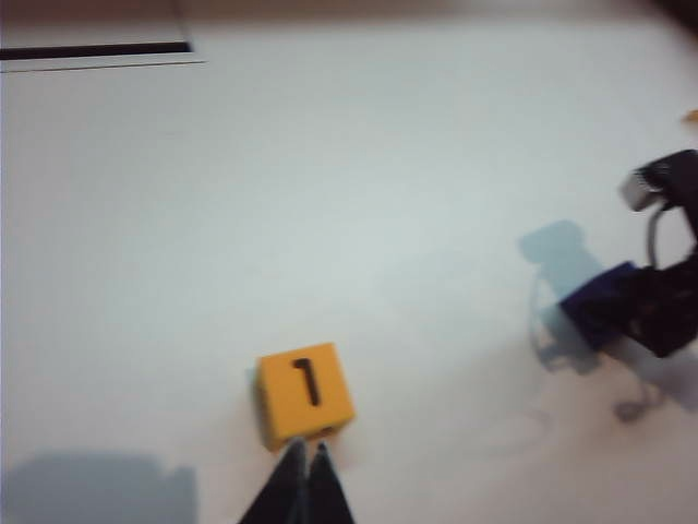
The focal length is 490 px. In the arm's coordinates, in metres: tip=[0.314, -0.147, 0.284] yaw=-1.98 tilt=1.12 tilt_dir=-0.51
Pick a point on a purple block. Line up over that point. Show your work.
Purple block: at (599, 307)
Going straight down, the gripper lands: below the picture
Offset right in the picture ≈ 0.263 m
Offset up in the picture ≈ 0.187 m
Picture right, in the arm's axes = (cos(yaw), sin(yaw)) = (cos(-1.98), sin(-1.98)) = (-0.398, -0.917)
Picture up, in the arm's axes = (-sin(yaw), cos(yaw)) = (0.917, -0.398)
Move = offset right × picture right + offset up × picture up = 0.263 × (-0.398, -0.917) + 0.187 × (0.917, -0.398) = (0.067, -0.316) m
New position = tip + move = (0.314, -0.147) + (0.067, -0.316) = (0.381, -0.463) m
Distance to move = √(0.067² + (-0.316)²) = 0.323 m
Lined up before the move (within 0.02 m)? 0.323 ≥ 0.02, so no
